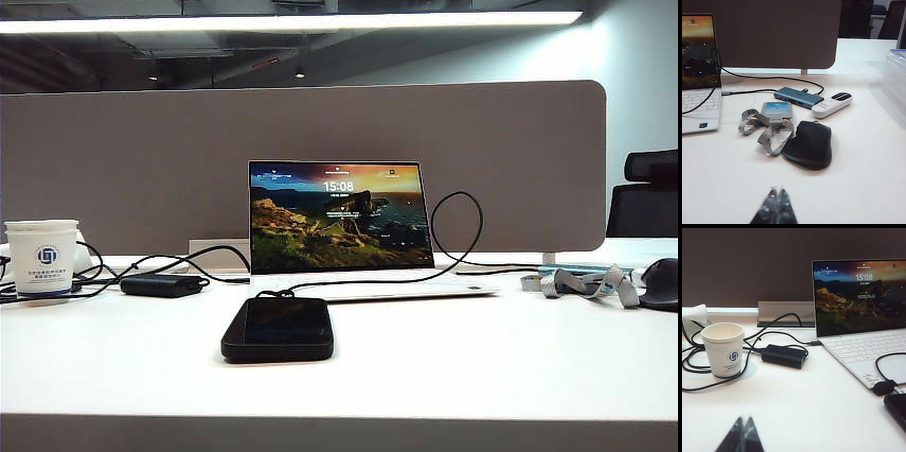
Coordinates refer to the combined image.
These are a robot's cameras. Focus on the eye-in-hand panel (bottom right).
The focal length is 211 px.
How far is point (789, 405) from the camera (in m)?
0.342
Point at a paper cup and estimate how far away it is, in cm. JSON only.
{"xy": [723, 349], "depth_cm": 35.5}
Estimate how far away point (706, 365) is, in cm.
44.6
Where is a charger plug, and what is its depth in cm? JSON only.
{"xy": [884, 387], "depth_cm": 36.0}
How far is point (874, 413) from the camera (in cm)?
32.7
